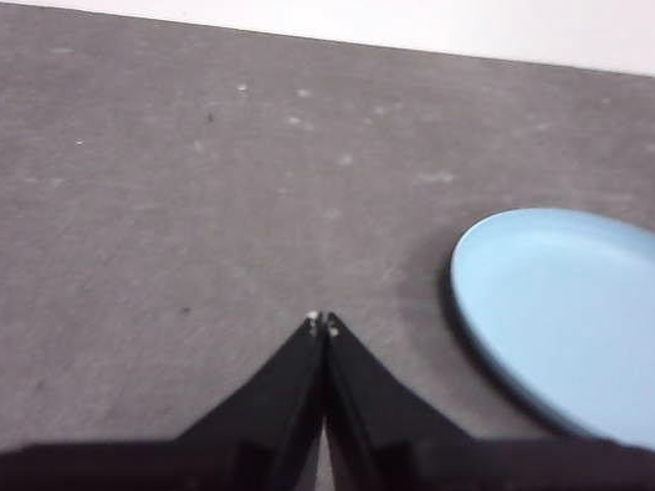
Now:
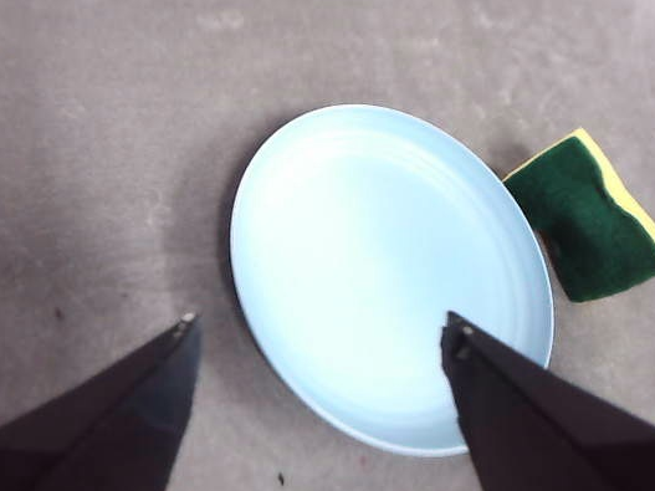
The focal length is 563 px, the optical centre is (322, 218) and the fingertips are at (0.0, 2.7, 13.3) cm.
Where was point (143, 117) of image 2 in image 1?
[380, 223]
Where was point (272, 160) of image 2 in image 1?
[484, 241]
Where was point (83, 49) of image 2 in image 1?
[340, 187]
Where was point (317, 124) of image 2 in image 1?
[522, 221]
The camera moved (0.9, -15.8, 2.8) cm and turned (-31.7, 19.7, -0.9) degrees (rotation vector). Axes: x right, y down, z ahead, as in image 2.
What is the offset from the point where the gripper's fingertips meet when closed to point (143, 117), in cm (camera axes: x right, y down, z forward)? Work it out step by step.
Same point in image 1: (380, 223)
Lens distortion: small
Without the rotation = (380, 223) rotated by (31.7, -19.7, 0.9) degrees = (174, -132)
Disparity in y = -132 - 117 = -249 px
Pixels from centre = -132 - 218 = -350 px
Depth = (focal length * move down - pixels from centre * move ahead) / disparity = (563 * (-15.8) - (-350) * 2.8) / (-249) = (-8895.4 - (-980)) / (-249) = -7915.4 / (-249) = 31.8 cm
Right of the camera = (x - centre x) * depth / focal length = (143 - 322) * 31.8 / 563 = -10.1 cm
Down from the camera = (y - centre y) * depth / focal length = (117 - 218) * 31.8 / 563 = -5.7 cm
From the fingertips = (right, down, depth) - fingertips = (-10.1, -5.7, 31.8) - (0.0, 2.7, 13.3) = (-10.1, -8.4, 18.5) cm
Is that point where the fingertips would close? no
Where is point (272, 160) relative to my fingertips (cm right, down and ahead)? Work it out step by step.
Same point in image 1: (484, 241)
Lens distortion: small
Without the rotation = (484, 241) rotated by (31.7, -19.7, 0.9) degrees = (292, -95)
Disparity in y = -95 - 160 = -255 px
Pixels from centre = -95 - 218 = -313 px
Depth = (focal length * move down - pixels from centre * move ahead) / disparity = (563 * (-15.8) - (-313) * 2.8) / (-255) = (-8895.4 - (-876.4)) / (-255) = -8019 / (-255) = 31.4 cm
Right of the camera = (x - centre x) * depth / focal length = (272 - 322) * 31.4 / 563 = -2.8 cm
Down from the camera = (y - centre y) * depth / focal length = (160 - 218) * 31.4 / 563 = -3.2 cm
From the fingertips = (right, down, depth) - fingertips = (-2.8, -3.2, 31.4) - (0.0, 2.7, 13.3) = (-2.8, -5.9, 18.1) cm
Is that point where the fingertips would close? no
